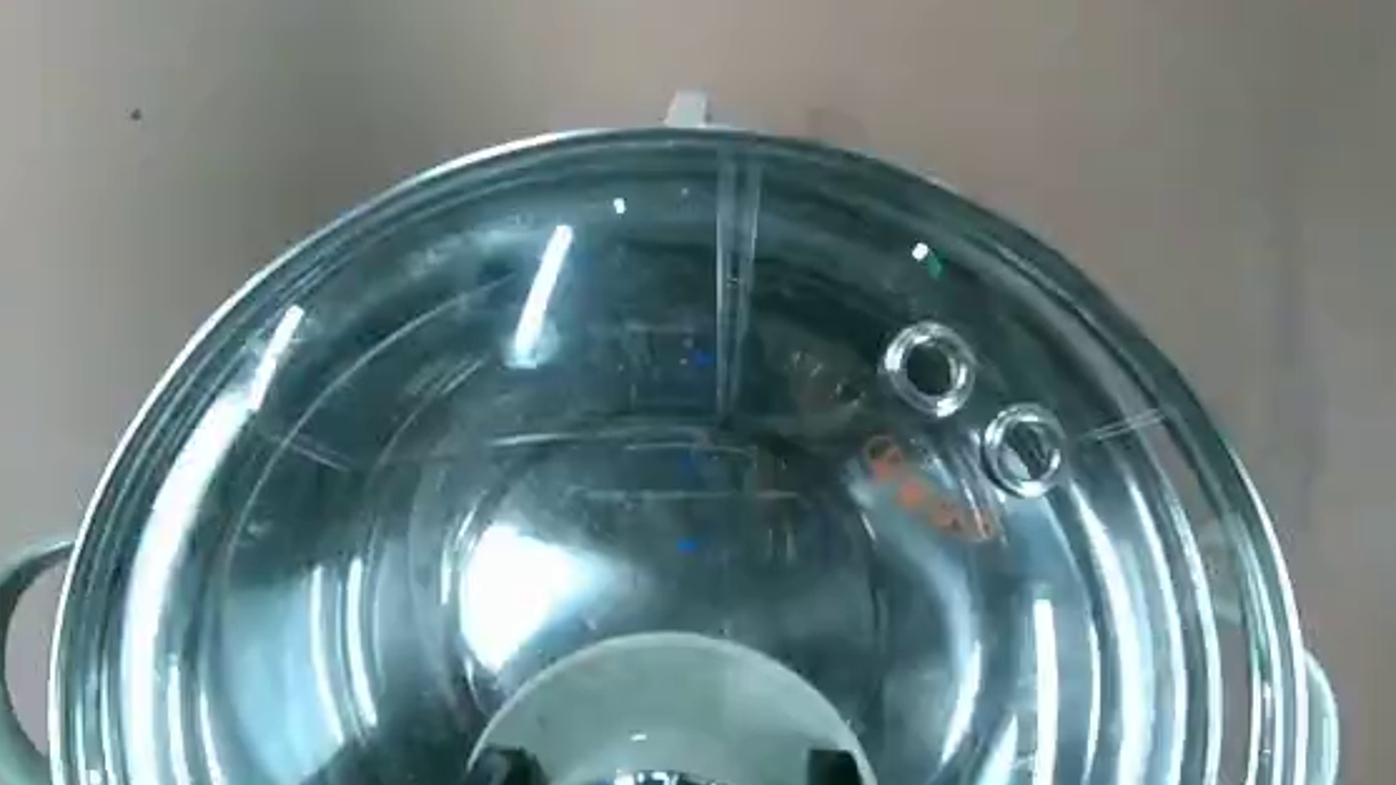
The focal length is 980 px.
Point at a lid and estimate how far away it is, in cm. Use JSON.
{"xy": [735, 387], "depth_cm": 22.0}
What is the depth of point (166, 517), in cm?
18.2
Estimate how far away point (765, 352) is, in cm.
20.7
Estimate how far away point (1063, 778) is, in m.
0.19
